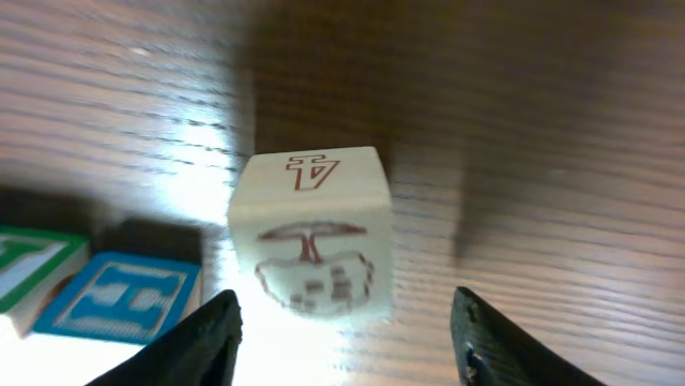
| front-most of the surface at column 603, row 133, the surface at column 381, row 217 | The surface at column 381, row 217. |
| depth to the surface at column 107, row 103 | 3.3 inches. |
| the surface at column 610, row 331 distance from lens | 4.9 inches. |
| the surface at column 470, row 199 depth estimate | 3.9 inches. |
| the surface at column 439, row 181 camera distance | 3.8 inches. |
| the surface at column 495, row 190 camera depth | 3.9 inches. |
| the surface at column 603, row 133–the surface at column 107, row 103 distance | 5.0 inches. |
